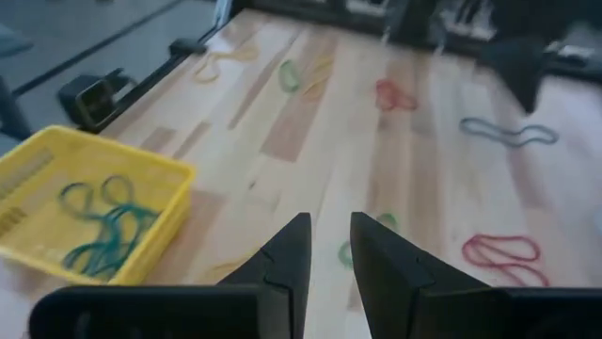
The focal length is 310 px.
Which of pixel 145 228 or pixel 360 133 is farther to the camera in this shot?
pixel 360 133

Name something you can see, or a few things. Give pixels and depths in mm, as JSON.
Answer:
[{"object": "bin", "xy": [56, 188], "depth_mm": 287}]

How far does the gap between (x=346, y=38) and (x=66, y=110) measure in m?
0.486

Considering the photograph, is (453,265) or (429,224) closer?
(453,265)

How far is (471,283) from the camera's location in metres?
0.061

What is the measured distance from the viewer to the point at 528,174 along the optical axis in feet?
1.275

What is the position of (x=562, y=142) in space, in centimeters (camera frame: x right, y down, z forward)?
(38.1, -4.3, 44.3)

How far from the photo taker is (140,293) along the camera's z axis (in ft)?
0.116

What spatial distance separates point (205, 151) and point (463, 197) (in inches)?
11.88

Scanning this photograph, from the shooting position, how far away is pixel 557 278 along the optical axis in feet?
0.955

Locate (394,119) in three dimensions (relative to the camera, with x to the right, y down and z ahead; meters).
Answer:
(0.133, -0.075, 0.439)

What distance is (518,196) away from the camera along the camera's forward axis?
0.360 metres

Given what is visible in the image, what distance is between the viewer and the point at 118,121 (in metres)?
0.372

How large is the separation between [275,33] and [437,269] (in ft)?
1.969

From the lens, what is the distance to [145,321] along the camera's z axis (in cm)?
3.6

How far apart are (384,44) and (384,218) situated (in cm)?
42.3

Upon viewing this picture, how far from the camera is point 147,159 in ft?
0.874

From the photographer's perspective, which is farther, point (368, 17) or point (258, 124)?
point (368, 17)
